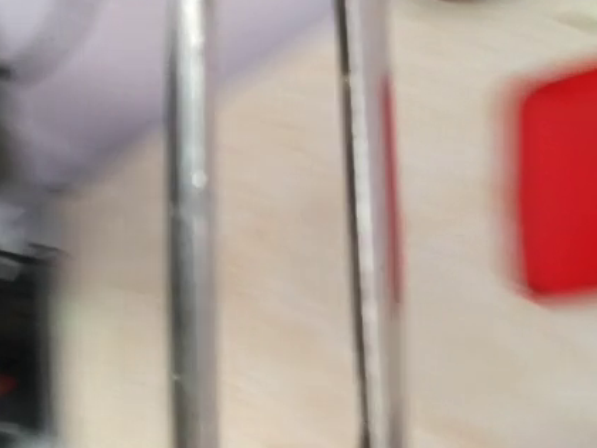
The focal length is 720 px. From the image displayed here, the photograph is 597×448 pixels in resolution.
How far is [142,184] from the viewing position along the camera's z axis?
64.1 centimetres

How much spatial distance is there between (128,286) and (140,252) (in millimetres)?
34

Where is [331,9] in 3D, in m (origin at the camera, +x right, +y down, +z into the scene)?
(0.034, -0.214, 0.710)

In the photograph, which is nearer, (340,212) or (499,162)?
(499,162)

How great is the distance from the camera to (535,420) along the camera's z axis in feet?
1.089

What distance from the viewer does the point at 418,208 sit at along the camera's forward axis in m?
0.461

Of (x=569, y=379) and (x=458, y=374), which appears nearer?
(x=569, y=379)

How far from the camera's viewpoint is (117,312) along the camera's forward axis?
1.757ft

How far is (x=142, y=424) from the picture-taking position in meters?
0.448

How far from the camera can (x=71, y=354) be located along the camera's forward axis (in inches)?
20.82

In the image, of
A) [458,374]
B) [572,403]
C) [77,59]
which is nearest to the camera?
[572,403]

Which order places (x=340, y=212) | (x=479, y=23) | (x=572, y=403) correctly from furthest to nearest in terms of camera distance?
1. (x=479, y=23)
2. (x=340, y=212)
3. (x=572, y=403)

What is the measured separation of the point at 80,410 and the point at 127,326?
2.78 inches

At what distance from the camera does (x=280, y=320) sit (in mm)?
453

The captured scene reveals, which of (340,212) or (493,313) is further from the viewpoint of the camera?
(340,212)

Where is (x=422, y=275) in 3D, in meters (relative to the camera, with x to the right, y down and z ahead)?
(0.073, 0.030, 0.423)

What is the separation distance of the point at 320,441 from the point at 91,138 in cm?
45.0

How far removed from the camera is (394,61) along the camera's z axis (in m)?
0.581

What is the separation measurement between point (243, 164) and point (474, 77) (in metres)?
0.194

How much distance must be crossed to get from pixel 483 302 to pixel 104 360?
27.3cm

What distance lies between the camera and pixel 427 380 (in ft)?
1.230

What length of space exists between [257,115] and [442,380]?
0.326m

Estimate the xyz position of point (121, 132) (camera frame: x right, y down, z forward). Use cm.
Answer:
(-18.0, -9.3, 72.1)
